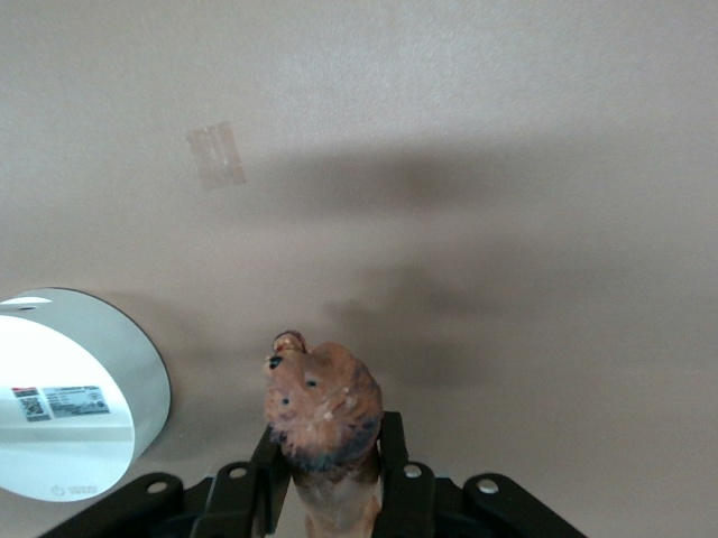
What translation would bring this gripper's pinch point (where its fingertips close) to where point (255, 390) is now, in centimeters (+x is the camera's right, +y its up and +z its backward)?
(-5.1, -0.5, -8.5)

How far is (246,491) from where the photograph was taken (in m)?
0.108

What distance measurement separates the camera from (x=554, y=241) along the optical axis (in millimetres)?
205

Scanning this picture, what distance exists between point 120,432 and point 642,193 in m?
0.287

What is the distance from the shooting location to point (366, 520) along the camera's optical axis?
15.1 centimetres

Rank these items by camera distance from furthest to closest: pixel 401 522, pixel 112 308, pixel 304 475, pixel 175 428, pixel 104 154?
pixel 175 428
pixel 112 308
pixel 104 154
pixel 304 475
pixel 401 522

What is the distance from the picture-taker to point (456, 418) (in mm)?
242

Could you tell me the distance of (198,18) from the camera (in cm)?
18.9

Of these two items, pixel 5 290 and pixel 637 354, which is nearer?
pixel 637 354

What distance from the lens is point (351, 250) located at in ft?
0.712

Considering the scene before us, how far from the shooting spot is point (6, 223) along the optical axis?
231mm

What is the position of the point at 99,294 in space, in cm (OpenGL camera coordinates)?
(-14.6, -1.1, -24.0)

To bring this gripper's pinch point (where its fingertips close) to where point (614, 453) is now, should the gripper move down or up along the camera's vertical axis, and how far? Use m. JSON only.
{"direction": "down", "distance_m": 0.038}

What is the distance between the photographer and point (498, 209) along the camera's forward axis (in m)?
0.203

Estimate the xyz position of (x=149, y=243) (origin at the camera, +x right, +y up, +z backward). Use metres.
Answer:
(-0.111, 0.016, -0.226)

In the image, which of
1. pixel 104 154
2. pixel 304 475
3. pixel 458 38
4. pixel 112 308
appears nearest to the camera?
pixel 304 475

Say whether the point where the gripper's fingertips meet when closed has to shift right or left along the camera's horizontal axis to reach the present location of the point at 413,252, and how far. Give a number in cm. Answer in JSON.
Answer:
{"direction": "right", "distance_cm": 3.5}

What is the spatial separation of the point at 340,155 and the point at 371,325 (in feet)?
0.289

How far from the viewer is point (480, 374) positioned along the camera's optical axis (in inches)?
9.14

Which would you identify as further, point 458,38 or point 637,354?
point 637,354

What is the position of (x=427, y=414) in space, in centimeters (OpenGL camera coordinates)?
(3.7, -7.9, -24.3)

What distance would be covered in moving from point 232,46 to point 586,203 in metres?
0.174

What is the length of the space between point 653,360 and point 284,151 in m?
0.212

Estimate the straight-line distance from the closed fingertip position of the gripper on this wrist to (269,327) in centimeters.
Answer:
8.8

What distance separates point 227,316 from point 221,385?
45 millimetres

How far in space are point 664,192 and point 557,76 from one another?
7.2 cm

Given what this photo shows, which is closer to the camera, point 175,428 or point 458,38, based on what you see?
point 458,38
